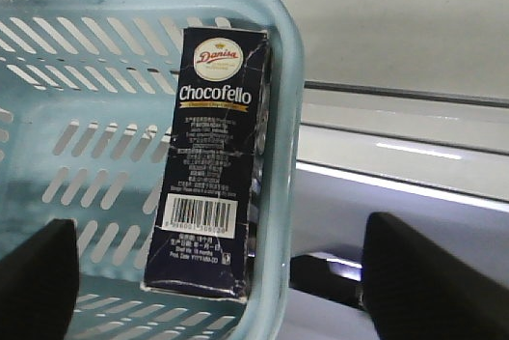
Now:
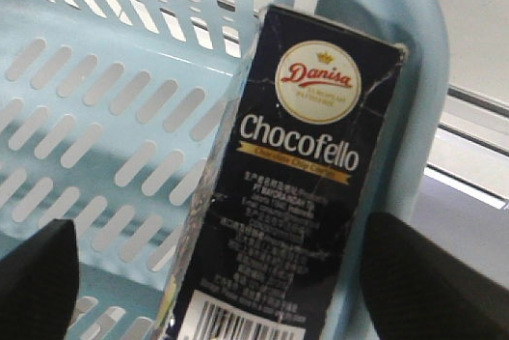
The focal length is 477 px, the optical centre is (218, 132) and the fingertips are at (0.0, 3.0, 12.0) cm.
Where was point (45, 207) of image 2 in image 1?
[95, 242]
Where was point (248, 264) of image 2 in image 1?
[195, 169]
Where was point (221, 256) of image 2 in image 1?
[180, 170]
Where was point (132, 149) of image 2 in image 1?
[152, 183]
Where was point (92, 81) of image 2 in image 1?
[115, 141]
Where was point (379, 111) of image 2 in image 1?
[258, 68]
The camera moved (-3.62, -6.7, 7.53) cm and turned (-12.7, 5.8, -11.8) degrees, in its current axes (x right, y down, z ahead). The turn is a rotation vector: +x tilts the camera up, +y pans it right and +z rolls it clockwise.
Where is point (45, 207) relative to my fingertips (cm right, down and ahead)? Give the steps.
Same point in image 1: (95, 242)
Lens distortion: small
Corrected for the turn = (95, 242) rotated by (12.7, -5.8, 11.8) degrees = (36, 104)
Parallax in y = 104 - 207 = -103 px
Pixels from centre = 104 - 132 = -28 px
Depth = (focal length · move down - pixels from centre · move ahead) / parallax = (477 · (-6.7) - (-28) · 7.53) / (-103) = (-3195.9 - (-210.84)) / (-103) = -2985.06 / (-103) = 29.0 cm
Right of the camera = (x - centre x) · depth / focal length = (45 - 218) · 29.0 / 477 = -10.5 cm
Down from the camera = (y - centre y) · depth / focal length = (207 - 132) · 29.0 / 477 = 4.6 cm
Offset = (right, down, depth) - fingertips = (-10.5, 4.6, 29.0) - (0.0, 3.0, 12.0) = (-10.5, 1.6, 17.0) cm
Between the fingers? no
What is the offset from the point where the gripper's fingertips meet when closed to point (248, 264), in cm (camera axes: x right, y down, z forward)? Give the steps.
Same point in image 1: (195, 169)
Lens distortion: small
Corrected for the turn = (195, 169) rotated by (12.7, -5.8, 11.8) degrees = (150, 53)
Parallax in y = 53 - 264 = -211 px
Pixels from centre = 53 - 132 = -79 px
Depth = (focal length · move down - pixels from centre · move ahead) / parallax = (477 · (-6.7) - (-79) · 7.53) / (-211) = (-3195.9 - (-594.87)) / (-211) = -2601.03 / (-211) = 12.3 cm
Right of the camera = (x - centre x) · depth / focal length = (248 - 218) · 12.3 / 477 = 0.8 cm
Down from the camera = (y - centre y) · depth / focal length = (264 - 132) · 12.3 / 477 = 3.4 cm
Offset = (right, down, depth) - fingertips = (0.8, 3.4, 12.3) - (0.0, 3.0, 12.0) = (0.8, 0.4, 0.3) cm
Between the fingers? yes
